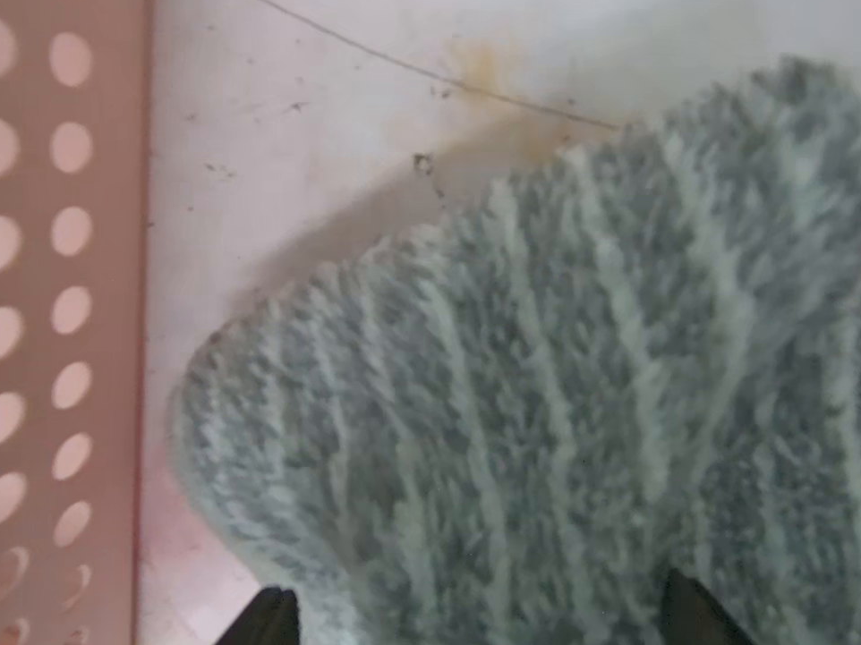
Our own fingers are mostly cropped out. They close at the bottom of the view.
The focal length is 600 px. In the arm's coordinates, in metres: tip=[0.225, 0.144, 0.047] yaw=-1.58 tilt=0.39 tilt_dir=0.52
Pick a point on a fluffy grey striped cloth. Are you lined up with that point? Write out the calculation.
Fluffy grey striped cloth: at (597, 386)
Going straight down, the gripper lands at: (476, 620)
Offset right in the picture ≈ 0.018 m
Offset up in the picture ≈ 0.036 m
Picture right, in the arm's axes = (cos(yaw), sin(yaw)) = (cos(-1.58), sin(-1.58)) = (-0.009, -1.000)
Picture up, in the arm's axes = (-sin(yaw), cos(yaw)) = (1.000, -0.009)
Move = offset right × picture right + offset up × picture up = 0.018 × (-0.009, -1.000) + 0.036 × (1.000, -0.009) = (0.036, -0.018) m
Goal = tip + move = (0.225, 0.144) + (0.036, -0.018) = (0.261, 0.126) m
Distance to move = √(0.036² + (-0.018)²) = 0.040 m
Lined up (within 0.02 m)? 0.040 ≥ 0.02, so no
